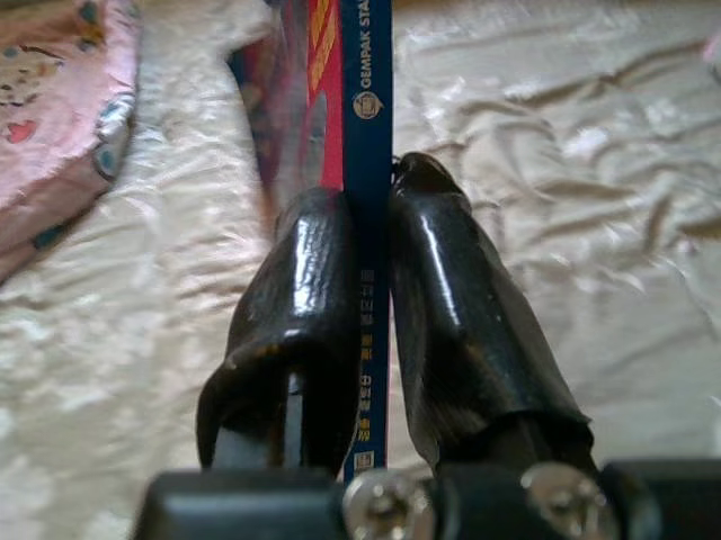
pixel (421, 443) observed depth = 0.078 meters
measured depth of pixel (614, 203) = 0.522 meters
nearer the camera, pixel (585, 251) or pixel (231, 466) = pixel (231, 466)
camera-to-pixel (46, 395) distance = 0.453 meters
